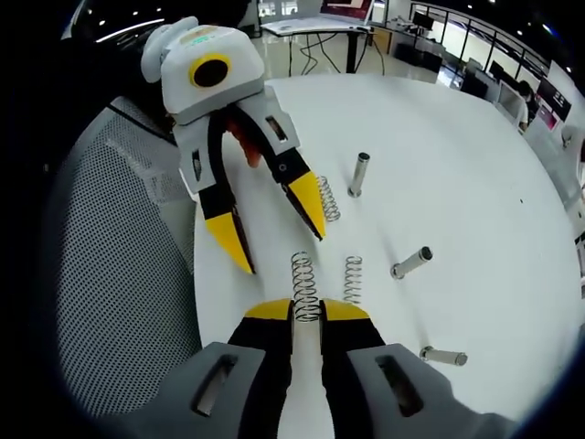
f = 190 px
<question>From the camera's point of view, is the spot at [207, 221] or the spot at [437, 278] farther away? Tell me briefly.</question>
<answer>The spot at [437, 278], I'd say.</answer>
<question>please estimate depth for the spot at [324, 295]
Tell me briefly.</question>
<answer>16.5 centimeters, roughly.</answer>
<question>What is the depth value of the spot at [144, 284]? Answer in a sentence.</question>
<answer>The depth is 14.1 centimeters.</answer>
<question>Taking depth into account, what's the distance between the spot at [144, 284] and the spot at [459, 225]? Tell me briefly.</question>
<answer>Roughly 37.7 centimeters.</answer>
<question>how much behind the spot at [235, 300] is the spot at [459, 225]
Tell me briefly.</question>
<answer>Around 2.6 centimeters, I think.</answer>
